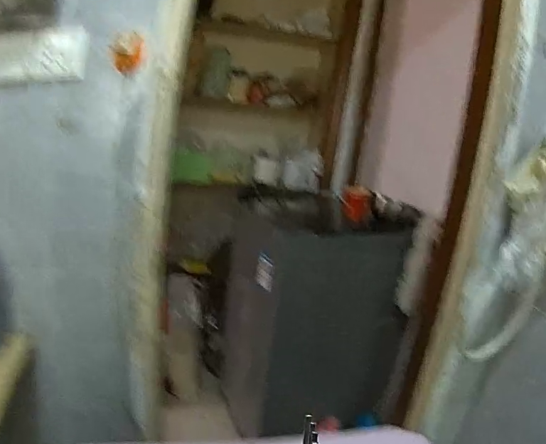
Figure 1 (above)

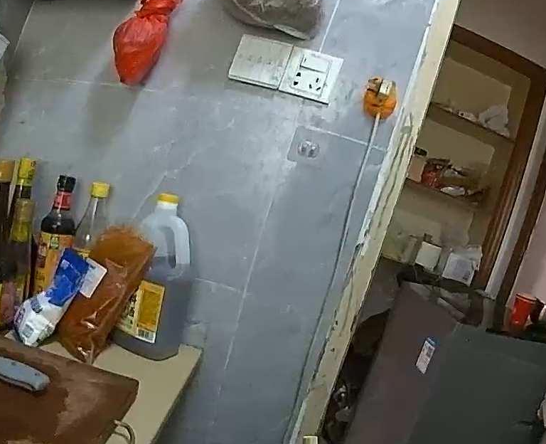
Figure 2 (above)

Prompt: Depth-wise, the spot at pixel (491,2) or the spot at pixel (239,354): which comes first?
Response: spot at pixel (239,354)

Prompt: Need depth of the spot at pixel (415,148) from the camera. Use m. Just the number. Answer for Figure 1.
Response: 1.52

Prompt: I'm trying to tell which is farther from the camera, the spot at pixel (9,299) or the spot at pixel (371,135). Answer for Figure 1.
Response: spot at pixel (371,135)

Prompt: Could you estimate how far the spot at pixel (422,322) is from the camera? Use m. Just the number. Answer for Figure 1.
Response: 1.08

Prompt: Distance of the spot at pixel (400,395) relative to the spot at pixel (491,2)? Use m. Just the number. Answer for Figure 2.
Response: 1.91

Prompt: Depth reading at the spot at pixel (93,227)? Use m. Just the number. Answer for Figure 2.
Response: 0.71

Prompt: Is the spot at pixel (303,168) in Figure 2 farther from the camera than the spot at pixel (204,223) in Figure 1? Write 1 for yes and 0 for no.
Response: 0

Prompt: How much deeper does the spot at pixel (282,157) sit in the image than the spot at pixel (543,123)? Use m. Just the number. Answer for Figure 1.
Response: 1.27

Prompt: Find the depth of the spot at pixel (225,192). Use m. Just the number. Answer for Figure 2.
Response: 0.72

